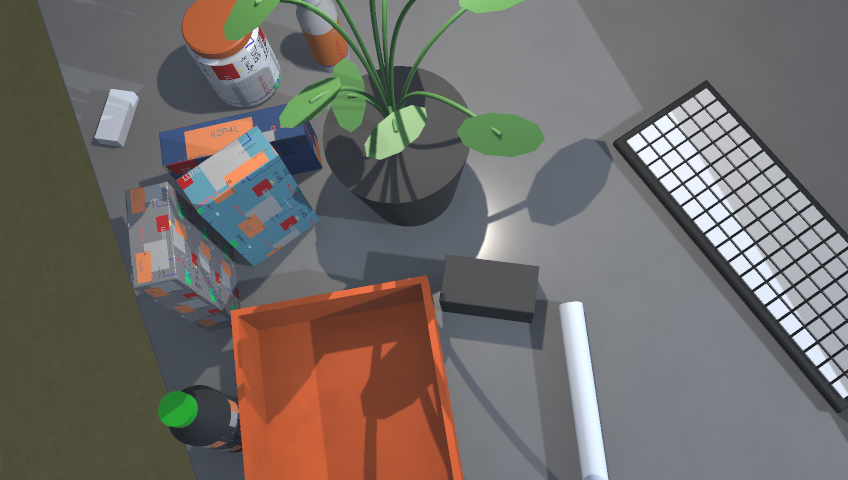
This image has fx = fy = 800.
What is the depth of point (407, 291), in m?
0.815
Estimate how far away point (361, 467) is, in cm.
81.4
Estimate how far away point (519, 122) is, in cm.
58.0
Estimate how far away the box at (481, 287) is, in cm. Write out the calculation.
True size ≈ 9.5 cm
Opposite edges: (442, 283), (535, 294)
Size in the image = √((535 − 442)² + (294 − 283)²) = 94 px
Distance = focal length × true size ÷ size in the image = 800 × 9.5 ÷ 94 = 80.9 cm
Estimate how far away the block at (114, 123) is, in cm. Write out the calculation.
True size ≈ 6.9 cm
Opposite edges: (108, 144), (125, 91)
Size in the image = √((125 − 108)² + (144 − 91)²) = 56 px
Distance = focal length × true size ÷ size in the image = 800 × 6.9 ÷ 56 = 98.6 cm
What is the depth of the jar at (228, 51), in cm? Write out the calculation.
True size ≈ 7.7 cm
Opposite edges: (202, 69), (261, 30)
Size in the image = √((261 − 202)² + (69 − 30)²) = 71 px
Distance = focal length × true size ÷ size in the image = 800 × 7.7 ÷ 71 = 86.8 cm
